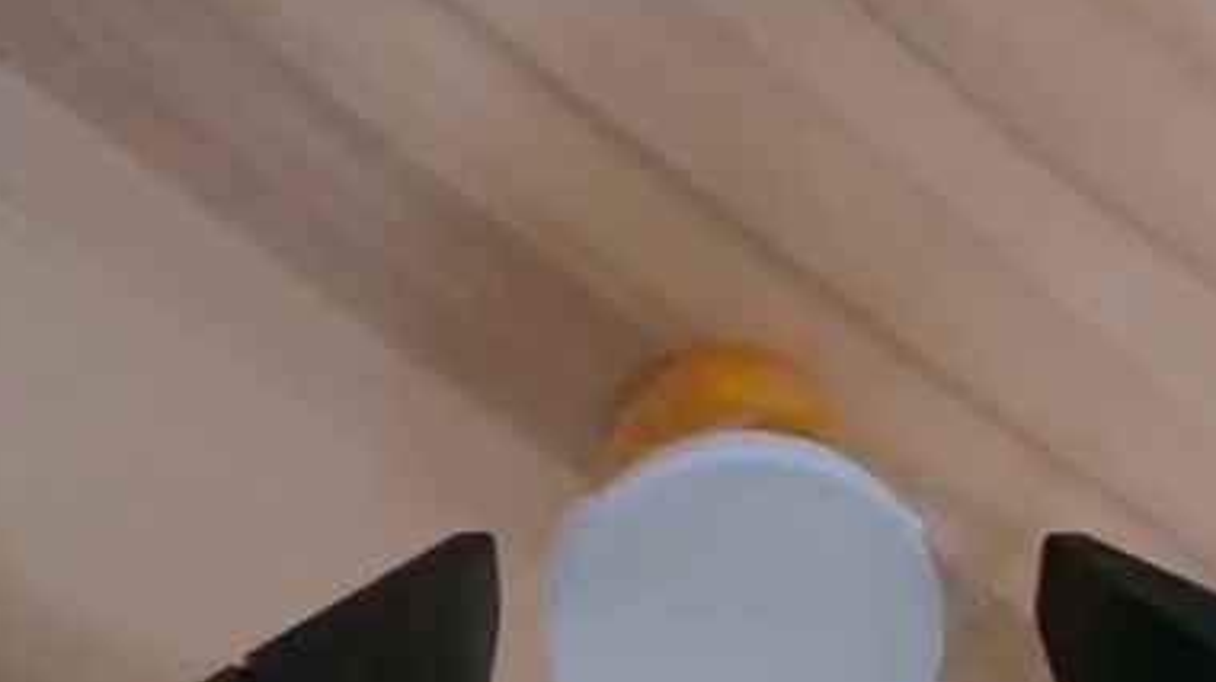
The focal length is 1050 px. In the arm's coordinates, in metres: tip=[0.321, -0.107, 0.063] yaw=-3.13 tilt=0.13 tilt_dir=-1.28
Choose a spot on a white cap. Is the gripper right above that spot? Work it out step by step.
White cap: at (744, 622)
Going straight down, the gripper lands at: (783, 546)
Gap right in the image ≈ -0.004 m
Gap up in the image ≈ -0.009 m
Image right, in the arm's axes = (cos(yaw), sin(yaw)) = (cos(-3.13), sin(-3.13)) = (-1.000, -0.012)
Image up, in the arm's axes = (-sin(yaw), cos(yaw)) = (0.012, -1.000)
Move = gap right × image right + gap up × image up = -0.004 × (-1.000, -0.012) + (-0.009) × (0.012, -1.000) = (0.004, 0.009) m
New position = tip + move = (0.321, -0.107) + (0.004, 0.009) = (0.325, -0.098) m
Distance to move = √(0.004² + 0.009²) = 0.010 m
Lined up (within 0.02 m)? 0.010 < 0.02, so yes
